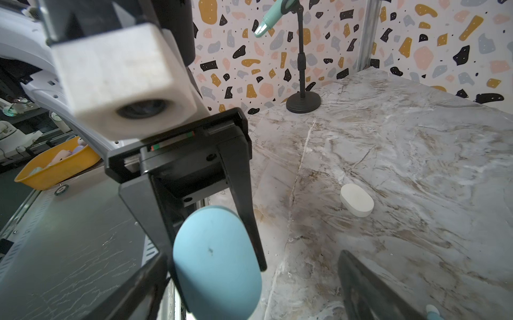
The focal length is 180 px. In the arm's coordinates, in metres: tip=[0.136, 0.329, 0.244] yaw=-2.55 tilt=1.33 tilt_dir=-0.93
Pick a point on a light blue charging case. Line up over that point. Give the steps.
Light blue charging case: at (216, 263)
Where the gripper would land: (253, 261)
Offset right in the image ≈ -0.017 m
Offset up in the image ≈ -0.003 m
Image right, in the arm's axes = (cos(yaw), sin(yaw)) = (cos(-2.55), sin(-2.55)) = (-0.830, -0.558)
Image up, in the arm's axes = (-sin(yaw), cos(yaw)) = (0.558, -0.830)
Move = offset right · image right + offset up · image up = -0.017 · (-0.830, -0.558) + (-0.003) · (0.558, -0.830) = (0.012, 0.012) m
Goal = tip + move = (0.136, 0.329) + (0.012, 0.012) = (0.148, 0.341) m
Distance to move = √(0.012² + 0.012²) = 0.017 m
Lined up before moving (within 0.02 m)? 0.017 < 0.02, so yes
